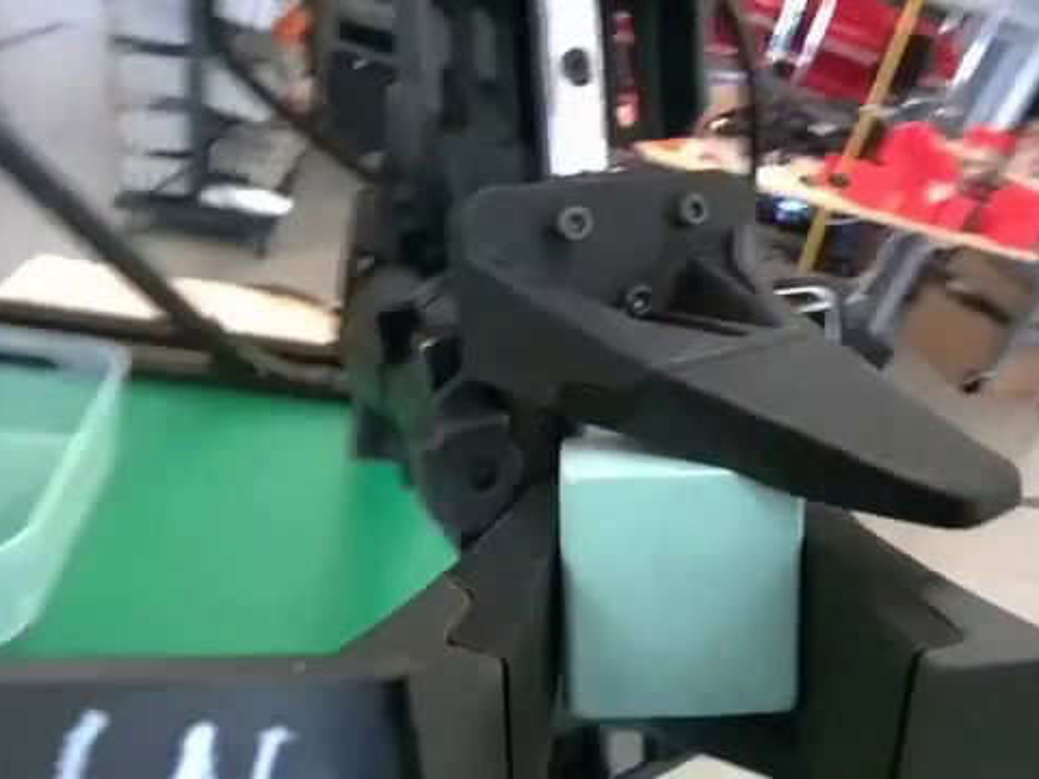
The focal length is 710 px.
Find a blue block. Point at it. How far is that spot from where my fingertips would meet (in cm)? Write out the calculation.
Where the fingertips would meet: pixel (652, 517), depth ~ 10.9 cm
Blue block: pixel (680, 537), depth ~ 7.9 cm
Ahead = object depth - fingertip depth = 7.9 - 10.9 = -3.0 cm
Right of the fingertips ~ 0.0 cm
Down from the fingertips ~ -0.3 cm
Straight-line distance = sqrt(ahead**2 + right**2 + down**2) = sqrt((-3.0)**2 + 0.0**2 + (-0.3)**2) = 3.0 cm
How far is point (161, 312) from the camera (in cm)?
56.8
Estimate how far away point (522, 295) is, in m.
0.103
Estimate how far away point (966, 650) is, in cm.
5.9
